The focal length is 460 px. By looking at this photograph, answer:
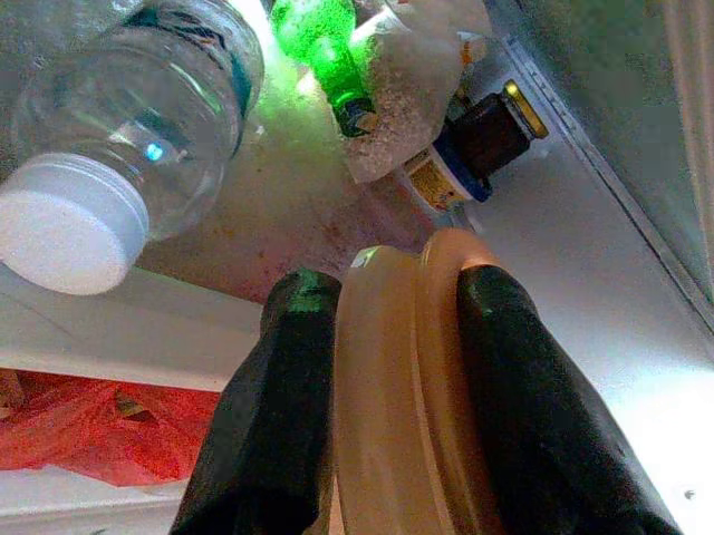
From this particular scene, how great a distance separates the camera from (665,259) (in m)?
0.366

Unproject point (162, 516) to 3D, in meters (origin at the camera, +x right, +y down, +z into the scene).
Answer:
(-0.134, 0.168, 0.306)

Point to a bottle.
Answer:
(122, 123)

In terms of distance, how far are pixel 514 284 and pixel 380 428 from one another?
4.0cm

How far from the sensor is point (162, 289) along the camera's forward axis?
0.144 m

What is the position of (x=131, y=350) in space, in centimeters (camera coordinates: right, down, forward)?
(-6.3, 2.3, 12.4)

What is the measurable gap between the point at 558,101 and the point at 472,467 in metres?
0.466

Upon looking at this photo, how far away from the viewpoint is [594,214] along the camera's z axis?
0.412m

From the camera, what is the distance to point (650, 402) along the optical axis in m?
0.354

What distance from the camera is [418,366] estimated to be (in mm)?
71

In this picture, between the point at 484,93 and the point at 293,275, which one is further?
the point at 484,93

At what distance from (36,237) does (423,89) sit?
29.4cm

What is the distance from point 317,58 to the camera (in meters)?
0.328

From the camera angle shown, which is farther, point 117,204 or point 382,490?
point 117,204

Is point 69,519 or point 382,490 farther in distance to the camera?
point 69,519

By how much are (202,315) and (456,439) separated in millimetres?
109

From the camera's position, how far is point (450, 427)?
65mm

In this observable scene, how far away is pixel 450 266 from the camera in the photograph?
0.095m
